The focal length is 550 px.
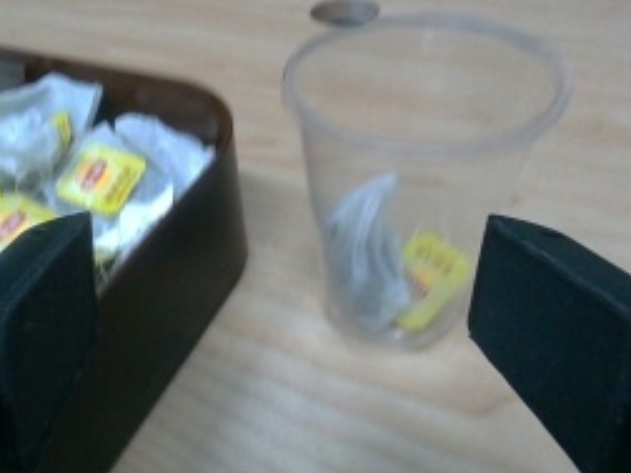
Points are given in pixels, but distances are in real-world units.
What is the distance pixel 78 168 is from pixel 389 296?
0.129m

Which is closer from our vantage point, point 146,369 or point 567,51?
point 146,369

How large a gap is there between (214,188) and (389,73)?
6.5 cm

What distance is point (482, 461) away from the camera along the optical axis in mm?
169

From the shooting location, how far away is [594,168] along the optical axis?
0.867ft

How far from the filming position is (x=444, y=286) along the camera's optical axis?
0.573 feet

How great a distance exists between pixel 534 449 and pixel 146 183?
6.11 inches

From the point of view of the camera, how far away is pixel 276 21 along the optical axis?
1.278ft

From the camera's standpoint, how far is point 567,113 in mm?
296

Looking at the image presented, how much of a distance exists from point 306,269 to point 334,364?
45 mm

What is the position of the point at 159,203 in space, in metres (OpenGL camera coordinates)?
(-0.058, 0.012, -0.196)

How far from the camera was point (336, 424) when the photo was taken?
17.6 centimetres

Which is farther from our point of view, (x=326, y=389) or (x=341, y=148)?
(x=326, y=389)

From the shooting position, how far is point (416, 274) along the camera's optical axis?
6.63 inches

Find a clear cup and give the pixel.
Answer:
[419, 176]

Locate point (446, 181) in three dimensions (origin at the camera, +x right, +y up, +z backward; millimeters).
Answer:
(32, 14, -141)

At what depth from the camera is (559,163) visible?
10.53 inches

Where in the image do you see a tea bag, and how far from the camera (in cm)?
[406, 269], 16.7 cm

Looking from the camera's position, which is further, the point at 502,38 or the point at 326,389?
the point at 326,389
